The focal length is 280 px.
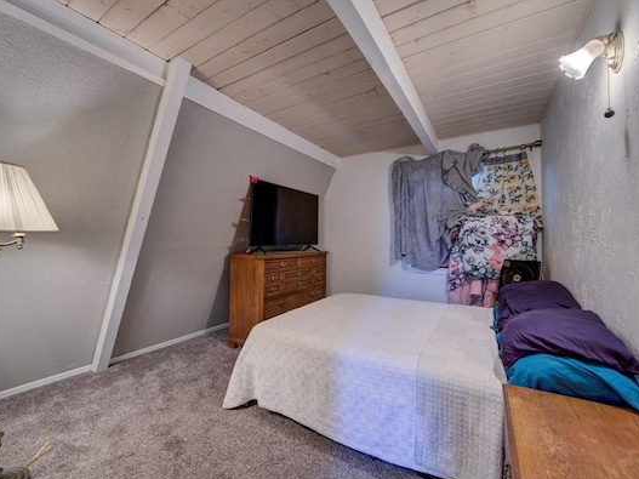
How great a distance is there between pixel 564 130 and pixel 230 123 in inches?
95.7

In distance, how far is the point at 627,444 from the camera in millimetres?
705

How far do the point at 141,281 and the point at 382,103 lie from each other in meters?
2.51

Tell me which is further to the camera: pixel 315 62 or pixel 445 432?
pixel 315 62

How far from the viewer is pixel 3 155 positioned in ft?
4.85

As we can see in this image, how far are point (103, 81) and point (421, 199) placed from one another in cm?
292

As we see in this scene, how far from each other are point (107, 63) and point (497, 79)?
2471mm

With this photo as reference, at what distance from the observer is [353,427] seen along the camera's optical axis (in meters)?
1.38

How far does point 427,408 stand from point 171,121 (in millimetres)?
2185

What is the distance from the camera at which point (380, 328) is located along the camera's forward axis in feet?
5.75

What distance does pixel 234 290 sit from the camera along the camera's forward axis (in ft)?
9.22

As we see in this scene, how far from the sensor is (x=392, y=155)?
3524 millimetres

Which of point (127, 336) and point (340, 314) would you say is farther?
point (127, 336)

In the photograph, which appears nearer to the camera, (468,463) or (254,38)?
(468,463)

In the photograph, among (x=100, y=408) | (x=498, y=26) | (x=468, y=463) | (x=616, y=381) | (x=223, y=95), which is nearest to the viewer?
(x=616, y=381)

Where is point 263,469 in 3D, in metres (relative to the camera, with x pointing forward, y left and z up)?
(1.31, 0.25, -1.06)

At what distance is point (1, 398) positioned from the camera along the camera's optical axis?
1.83 meters

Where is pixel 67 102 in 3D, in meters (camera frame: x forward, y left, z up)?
(1.54, 1.36, 0.74)

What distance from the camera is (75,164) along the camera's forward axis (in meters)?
1.70

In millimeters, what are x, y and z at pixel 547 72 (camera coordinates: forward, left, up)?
(1873, -1557, 1139)

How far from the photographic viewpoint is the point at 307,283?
10.8 feet

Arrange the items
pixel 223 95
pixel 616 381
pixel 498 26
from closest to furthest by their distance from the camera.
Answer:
pixel 616 381 → pixel 498 26 → pixel 223 95

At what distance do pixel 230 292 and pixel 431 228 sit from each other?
2.25m
